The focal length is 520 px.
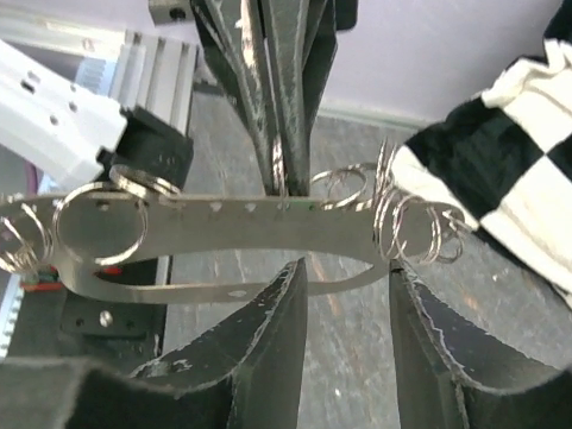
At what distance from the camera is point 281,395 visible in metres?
0.097

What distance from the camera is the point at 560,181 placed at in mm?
546

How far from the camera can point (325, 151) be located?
0.658 m

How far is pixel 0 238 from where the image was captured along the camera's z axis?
0.499 feet

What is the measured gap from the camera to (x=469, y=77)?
74.6cm

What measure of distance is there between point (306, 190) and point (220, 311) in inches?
14.37

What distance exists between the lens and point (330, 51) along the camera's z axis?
197 mm

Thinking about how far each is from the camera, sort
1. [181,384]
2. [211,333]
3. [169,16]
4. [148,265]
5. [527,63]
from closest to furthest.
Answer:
[181,384] → [211,333] → [169,16] → [148,265] → [527,63]

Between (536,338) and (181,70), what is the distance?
548mm

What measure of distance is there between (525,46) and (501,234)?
292 millimetres

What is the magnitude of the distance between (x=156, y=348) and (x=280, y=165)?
0.359 m

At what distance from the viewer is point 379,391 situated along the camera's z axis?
490 mm

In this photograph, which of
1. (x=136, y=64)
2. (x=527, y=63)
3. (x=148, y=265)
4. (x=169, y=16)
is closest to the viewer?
(x=169, y=16)

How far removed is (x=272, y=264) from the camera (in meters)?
0.545

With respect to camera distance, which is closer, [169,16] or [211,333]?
[211,333]

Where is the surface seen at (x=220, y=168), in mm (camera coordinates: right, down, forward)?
(-73, -53, 604)

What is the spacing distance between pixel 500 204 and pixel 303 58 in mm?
523

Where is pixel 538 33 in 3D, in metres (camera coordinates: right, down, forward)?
(0.354, -0.255, 0.681)

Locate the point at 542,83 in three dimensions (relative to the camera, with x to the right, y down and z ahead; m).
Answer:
(0.301, -0.154, 0.568)

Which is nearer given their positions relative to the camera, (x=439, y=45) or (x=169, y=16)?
(x=169, y=16)

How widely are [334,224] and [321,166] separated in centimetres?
48.9

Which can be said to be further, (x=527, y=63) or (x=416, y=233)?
(x=527, y=63)

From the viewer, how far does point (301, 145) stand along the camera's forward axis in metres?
0.155
